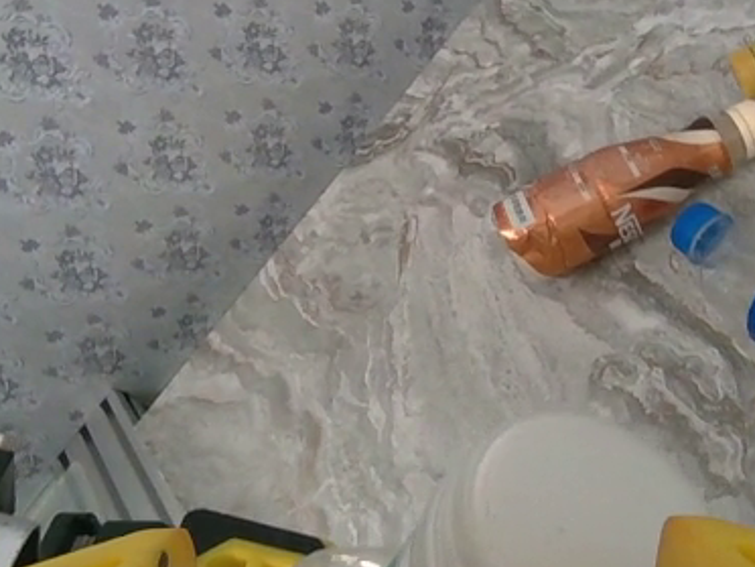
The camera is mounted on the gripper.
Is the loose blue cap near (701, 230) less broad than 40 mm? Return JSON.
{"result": true}

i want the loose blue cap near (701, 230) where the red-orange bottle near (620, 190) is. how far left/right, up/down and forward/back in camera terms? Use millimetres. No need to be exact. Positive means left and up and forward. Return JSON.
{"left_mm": 37, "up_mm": 24, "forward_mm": 24}

